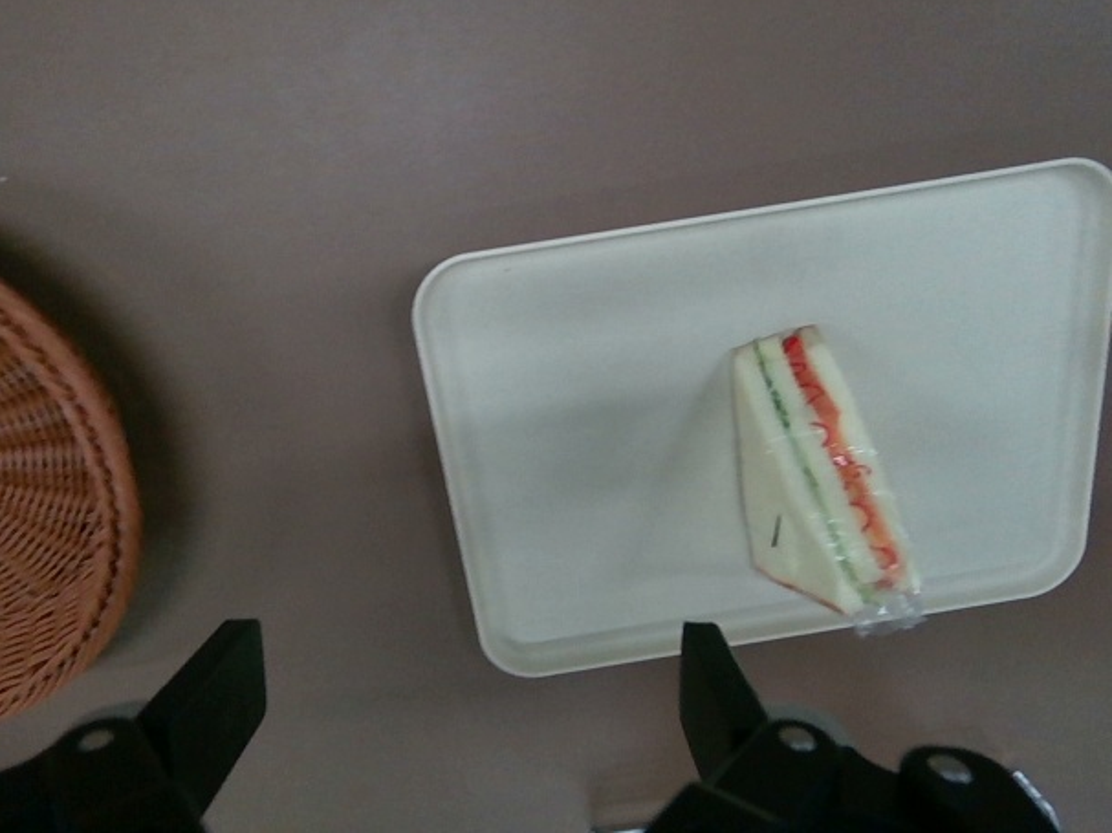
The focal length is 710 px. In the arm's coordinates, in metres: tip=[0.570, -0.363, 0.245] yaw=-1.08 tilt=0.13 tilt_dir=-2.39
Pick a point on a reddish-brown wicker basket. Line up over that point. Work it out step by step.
Reddish-brown wicker basket: at (22, 506)
Going straight down, the gripper lands at: (491, 374)
Gap right in the picture ≈ -0.260 m
Gap up in the picture ≈ -0.066 m
Picture right, in the arm's axes = (cos(yaw), sin(yaw)) = (cos(-1.08), sin(-1.08)) = (0.471, -0.882)
Picture up, in the arm's axes = (-sin(yaw), cos(yaw)) = (0.882, 0.471)
Move = gap right × picture right + gap up × picture up = -0.260 × (0.471, -0.882) + (-0.066) × (0.882, 0.471) = (-0.181, 0.198) m
Goal = tip + move = (0.570, -0.363) + (-0.181, 0.198) = (0.389, -0.165) m
Length of the move = √((-0.181)² + 0.198²) = 0.268 m
Lined up already (within 0.02 m)? 0.268 ≥ 0.02, so no
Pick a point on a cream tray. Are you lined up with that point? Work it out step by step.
Cream tray: at (563, 414)
Going straight down, the gripper lands at: (491, 374)
Gap right in the picture ≈ 0.040 m
Gap up in the picture ≈ -0.025 m
Picture right, in the arm's axes = (cos(yaw), sin(yaw)) = (cos(-1.08), sin(-1.08)) = (0.471, -0.882)
Picture up, in the arm's axes = (-sin(yaw), cos(yaw)) = (0.882, 0.471)
Move = gap right × picture right + gap up × picture up = 0.040 × (0.471, -0.882) + (-0.025) × (0.882, 0.471) = (-0.003, -0.047) m
Goal = tip + move = (0.570, -0.363) + (-0.003, -0.047) = (0.567, -0.410) m
Length of the move = √((-0.003)² + (-0.047)²) = 0.047 m
Lined up (within 0.02 m)? 0.047 ≥ 0.02, so no
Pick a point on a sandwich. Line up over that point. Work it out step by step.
Sandwich: at (823, 473)
Going straight down, the gripper lands at: (491, 374)
Gap right in the picture ≈ 0.162 m
Gap up in the picture ≈ -0.036 m
Picture right, in the arm's axes = (cos(yaw), sin(yaw)) = (cos(-1.08), sin(-1.08)) = (0.471, -0.882)
Picture up, in the arm's axes = (-sin(yaw), cos(yaw)) = (0.882, 0.471)
Move = gap right × picture right + gap up × picture up = 0.162 × (0.471, -0.882) + (-0.036) × (0.882, 0.471) = (0.045, -0.160) m
Goal = tip + move = (0.570, -0.363) + (0.045, -0.160) = (0.615, -0.523) m
Length of the move = √(0.045² + (-0.160)²) = 0.166 m
Lined up already (within 0.02 m)? 0.166 ≥ 0.02, so no
